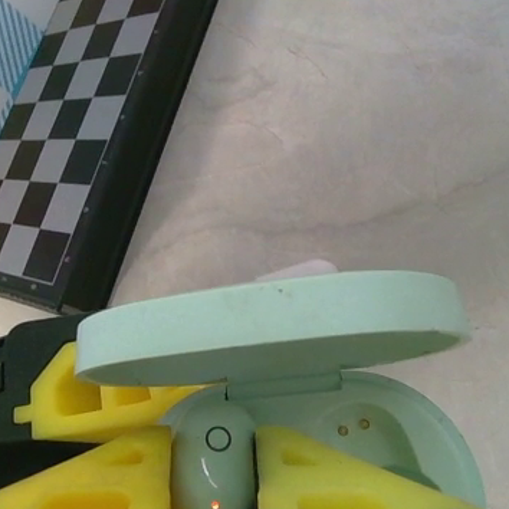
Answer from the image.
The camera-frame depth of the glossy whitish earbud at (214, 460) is 8 centimetres.
